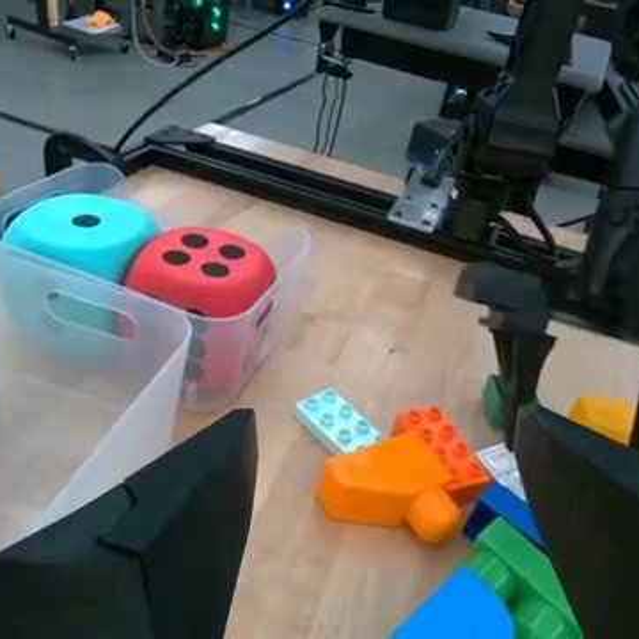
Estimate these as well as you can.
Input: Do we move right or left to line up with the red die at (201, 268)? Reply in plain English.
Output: To line up with the red die at (201, 268), the gripper must shift left.
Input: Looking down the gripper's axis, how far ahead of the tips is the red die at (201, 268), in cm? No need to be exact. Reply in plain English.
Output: Along where the gripper points, the separation between its tips and the red die at (201, 268) is 24 cm.
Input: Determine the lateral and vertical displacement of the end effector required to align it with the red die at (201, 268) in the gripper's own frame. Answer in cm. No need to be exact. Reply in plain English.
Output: To line the gripper up with the red die at (201, 268) in its own frame, it should move 9 cm to the left and 3 cm down.
